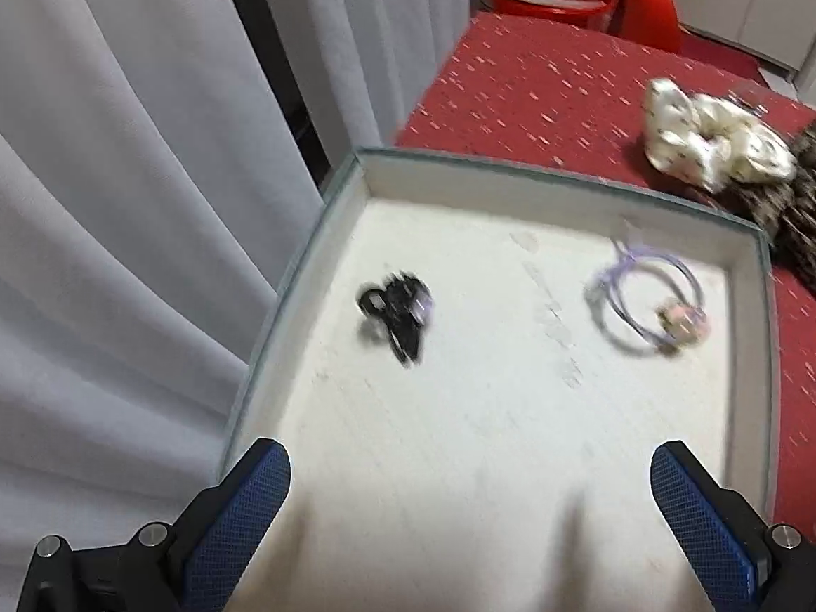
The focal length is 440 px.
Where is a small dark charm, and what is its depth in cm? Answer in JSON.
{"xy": [402, 305], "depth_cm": 17.7}
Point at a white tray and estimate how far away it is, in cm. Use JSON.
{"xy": [469, 556], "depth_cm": 15.5}
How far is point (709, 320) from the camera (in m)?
0.194
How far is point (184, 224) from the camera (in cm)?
27.8
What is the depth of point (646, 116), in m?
0.215
